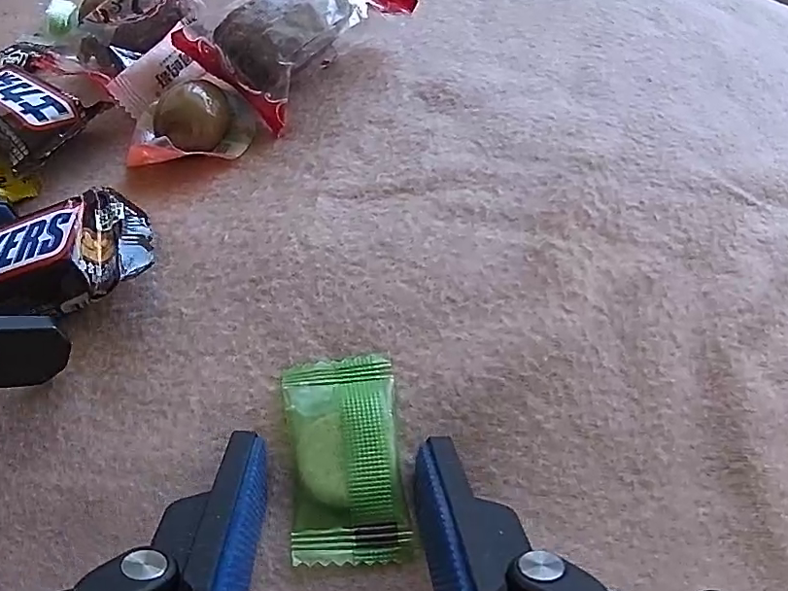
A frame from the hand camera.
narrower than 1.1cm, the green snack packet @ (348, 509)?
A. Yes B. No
B.
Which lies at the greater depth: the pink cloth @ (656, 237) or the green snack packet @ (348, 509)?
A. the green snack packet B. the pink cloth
B.
